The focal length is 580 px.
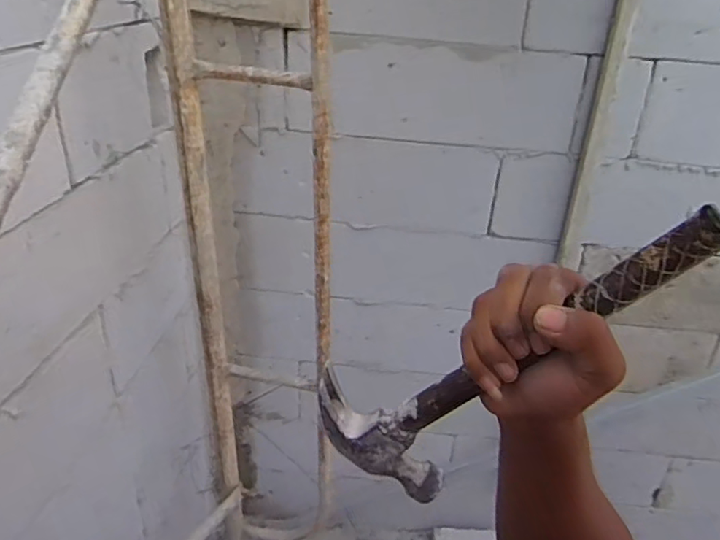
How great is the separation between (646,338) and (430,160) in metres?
0.769

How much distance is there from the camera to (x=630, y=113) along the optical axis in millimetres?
1198

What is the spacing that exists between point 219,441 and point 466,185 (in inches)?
30.81

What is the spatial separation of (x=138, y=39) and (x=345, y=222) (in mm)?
586

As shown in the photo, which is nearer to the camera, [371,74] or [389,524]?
[371,74]

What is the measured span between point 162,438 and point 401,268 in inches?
26.80

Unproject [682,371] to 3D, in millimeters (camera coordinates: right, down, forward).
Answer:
(856, 268, 1489)

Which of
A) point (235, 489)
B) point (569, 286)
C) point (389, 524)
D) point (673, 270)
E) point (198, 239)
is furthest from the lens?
point (389, 524)

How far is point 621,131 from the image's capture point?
121.7cm

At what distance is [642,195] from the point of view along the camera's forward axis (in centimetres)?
129.5

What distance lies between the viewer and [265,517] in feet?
6.388

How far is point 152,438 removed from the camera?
4.230 feet

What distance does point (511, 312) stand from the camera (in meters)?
0.308

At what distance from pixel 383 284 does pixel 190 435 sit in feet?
2.065

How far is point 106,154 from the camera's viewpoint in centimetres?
98.7

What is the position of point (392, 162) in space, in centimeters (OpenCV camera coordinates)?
(7.6, -24.7, 132.2)

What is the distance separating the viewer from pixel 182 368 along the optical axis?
1444 millimetres

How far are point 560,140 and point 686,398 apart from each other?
83.7 centimetres

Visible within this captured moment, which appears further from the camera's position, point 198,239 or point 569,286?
point 198,239

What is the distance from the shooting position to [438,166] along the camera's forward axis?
131.2cm

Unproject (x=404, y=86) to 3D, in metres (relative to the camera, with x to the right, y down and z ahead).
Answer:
(0.097, -0.396, 1.245)

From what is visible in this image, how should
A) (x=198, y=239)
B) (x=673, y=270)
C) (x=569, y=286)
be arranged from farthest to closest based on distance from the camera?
(x=198, y=239)
(x=569, y=286)
(x=673, y=270)

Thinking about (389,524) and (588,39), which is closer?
(588,39)
